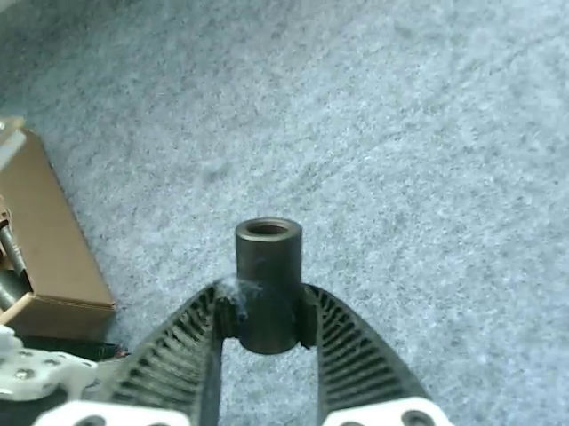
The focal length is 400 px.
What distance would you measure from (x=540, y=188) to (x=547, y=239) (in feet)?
0.073

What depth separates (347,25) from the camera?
0.228m

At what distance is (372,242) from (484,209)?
50 millimetres

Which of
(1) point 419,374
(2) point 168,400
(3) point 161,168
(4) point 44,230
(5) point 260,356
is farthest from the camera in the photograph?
(3) point 161,168

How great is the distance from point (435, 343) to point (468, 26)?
0.157 m

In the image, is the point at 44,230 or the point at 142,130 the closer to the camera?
the point at 44,230

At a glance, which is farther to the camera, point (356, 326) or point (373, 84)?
point (373, 84)

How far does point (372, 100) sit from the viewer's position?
0.208 metres

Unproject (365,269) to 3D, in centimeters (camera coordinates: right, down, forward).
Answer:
(3.2, 2.5, 18.1)

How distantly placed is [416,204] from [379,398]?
11.8cm

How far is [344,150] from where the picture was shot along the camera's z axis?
0.667 ft

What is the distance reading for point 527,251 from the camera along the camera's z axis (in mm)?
165

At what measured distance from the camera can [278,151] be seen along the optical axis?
0.703 ft

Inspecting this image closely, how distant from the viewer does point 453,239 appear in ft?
0.572

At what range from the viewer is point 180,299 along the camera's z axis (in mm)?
203

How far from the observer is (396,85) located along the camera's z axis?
0.206 metres

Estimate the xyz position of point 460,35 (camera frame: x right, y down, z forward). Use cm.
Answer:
(8.4, -9.1, 20.5)

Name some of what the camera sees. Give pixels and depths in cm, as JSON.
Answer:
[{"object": "grey counter", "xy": [427, 133], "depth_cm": 19.3}, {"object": "dark sleeve", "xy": [268, 261], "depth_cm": 9.9}]
